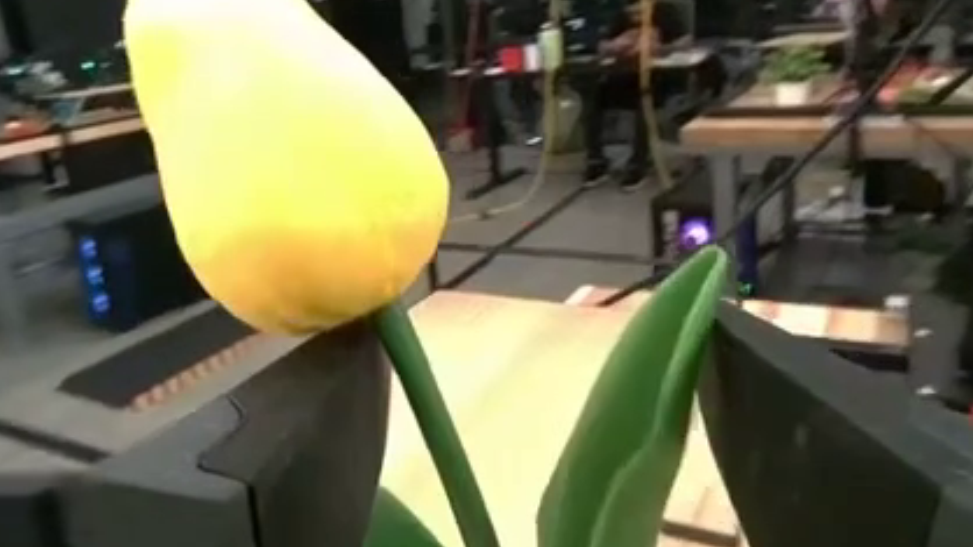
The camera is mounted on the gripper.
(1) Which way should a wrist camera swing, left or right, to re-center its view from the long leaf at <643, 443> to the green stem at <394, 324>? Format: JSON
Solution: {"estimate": "left"}
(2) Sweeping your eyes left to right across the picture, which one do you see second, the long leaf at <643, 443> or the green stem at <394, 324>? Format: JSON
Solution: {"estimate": "the long leaf"}
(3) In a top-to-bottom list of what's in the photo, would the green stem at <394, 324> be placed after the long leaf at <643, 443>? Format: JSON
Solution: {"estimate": "no"}
